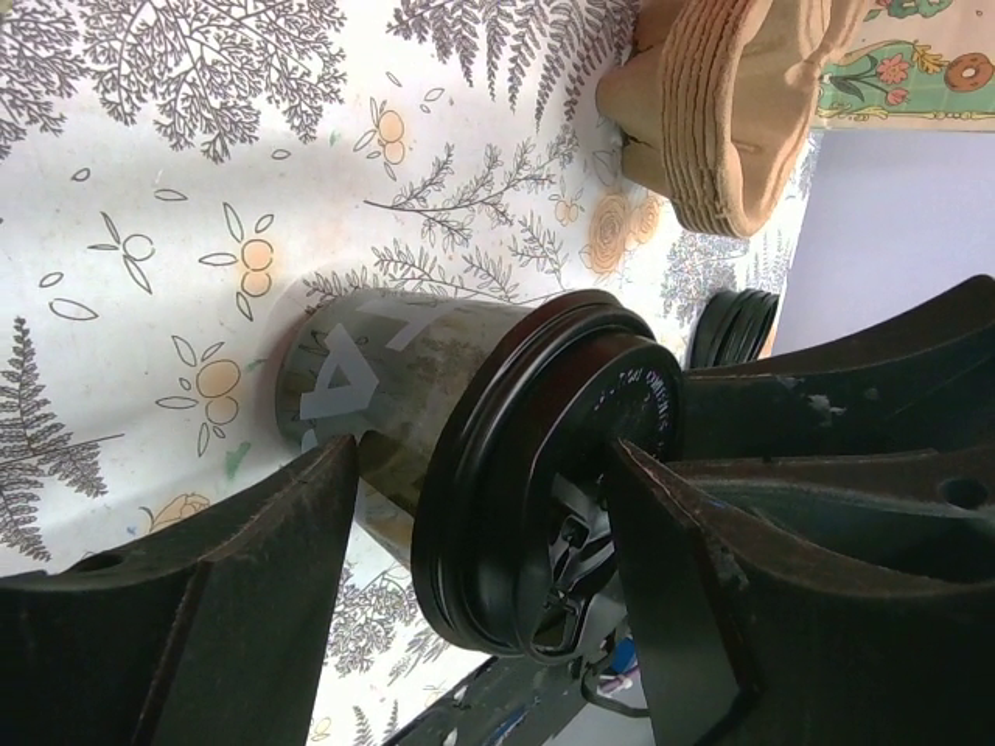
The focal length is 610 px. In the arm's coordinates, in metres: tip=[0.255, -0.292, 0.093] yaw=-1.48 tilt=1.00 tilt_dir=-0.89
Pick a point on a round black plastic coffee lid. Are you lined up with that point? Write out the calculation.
Round black plastic coffee lid: pixel (582, 330)
Where the gripper would land if lowered straight down: (479, 452)
Error right in the image ≈ 0.015 m
Error up in the image ≈ 0.031 m
Image right, in the arm's axes = (cos(yaw), sin(yaw)) = (cos(-1.48), sin(-1.48)) = (0.091, -0.996)
Image up, in the arm's axes = (-sin(yaw), cos(yaw)) = (0.996, 0.091)
Move = error right × image right + error up × image up = 0.015 × (0.091, -0.996) + 0.031 × (0.996, 0.091) = (0.032, -0.012) m
Target = tip + move = (0.255, -0.292) + (0.032, -0.012) = (0.287, -0.304) m
Length of the move = √(0.032² + (-0.012)²) = 0.034 m
Lined up (within 0.02 m)? 0.034 ≥ 0.02, so no
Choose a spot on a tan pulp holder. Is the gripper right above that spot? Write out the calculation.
Tan pulp holder: pixel (712, 97)
Where the gripper would land if lowered straight down: (479, 452)
Error right in the image ≈ 0.139 m
Error up in the image ≈ 0.085 m
Image right, in the arm's axes = (cos(yaw), sin(yaw)) = (cos(-1.48), sin(-1.48)) = (0.091, -0.996)
Image up, in the arm's axes = (-sin(yaw), cos(yaw)) = (0.996, 0.091)
Move = error right × image right + error up × image up = 0.139 × (0.091, -0.996) + 0.085 × (0.996, 0.091) = (0.097, -0.131) m
Target = tip + move = (0.255, -0.292) + (0.097, -0.131) = (0.352, -0.423) m
Length of the move = √(0.097² + (-0.131)²) = 0.163 m
Lined up (within 0.02 m)? 0.163 ≥ 0.02, so no
